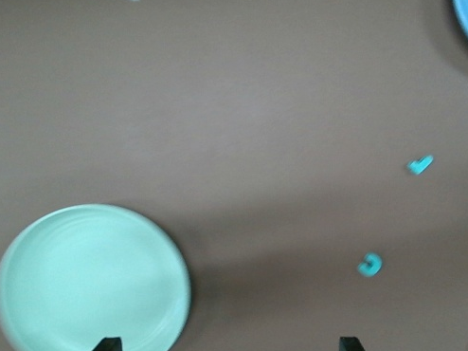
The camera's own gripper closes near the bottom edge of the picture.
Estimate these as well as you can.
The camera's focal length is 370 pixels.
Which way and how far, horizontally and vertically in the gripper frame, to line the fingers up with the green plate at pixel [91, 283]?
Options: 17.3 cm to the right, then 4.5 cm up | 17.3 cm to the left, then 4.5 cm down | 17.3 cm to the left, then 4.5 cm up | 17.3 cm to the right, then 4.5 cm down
17.3 cm to the left, then 4.5 cm down
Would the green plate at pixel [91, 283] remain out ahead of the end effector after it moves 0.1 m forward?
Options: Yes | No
Yes
